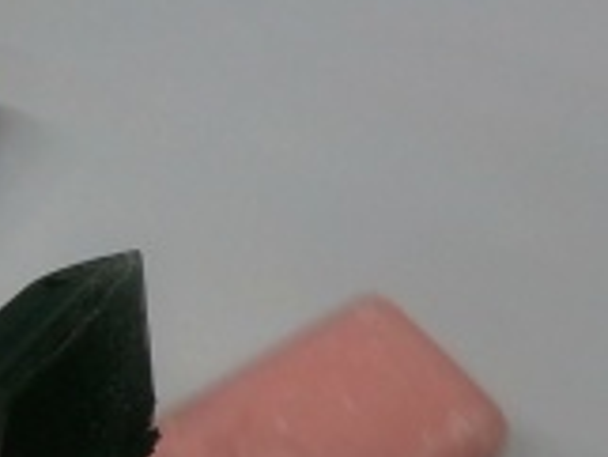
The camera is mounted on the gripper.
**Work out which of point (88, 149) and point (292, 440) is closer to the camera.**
point (292, 440)

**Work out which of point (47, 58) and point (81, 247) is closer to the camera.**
point (81, 247)

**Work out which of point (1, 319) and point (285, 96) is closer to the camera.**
point (1, 319)

